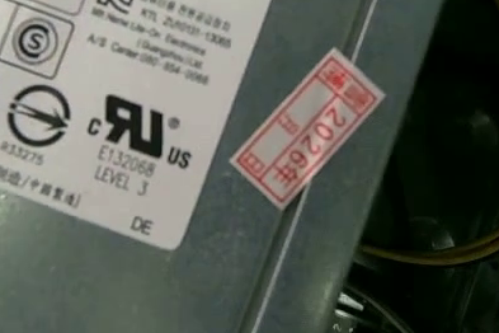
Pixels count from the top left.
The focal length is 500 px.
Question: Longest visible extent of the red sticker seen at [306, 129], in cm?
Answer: 1.5cm.

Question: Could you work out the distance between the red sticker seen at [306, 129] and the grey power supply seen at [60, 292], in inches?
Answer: 1.1in.

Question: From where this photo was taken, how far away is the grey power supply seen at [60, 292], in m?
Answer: 0.047m.

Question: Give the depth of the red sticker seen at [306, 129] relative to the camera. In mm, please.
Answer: 49mm.

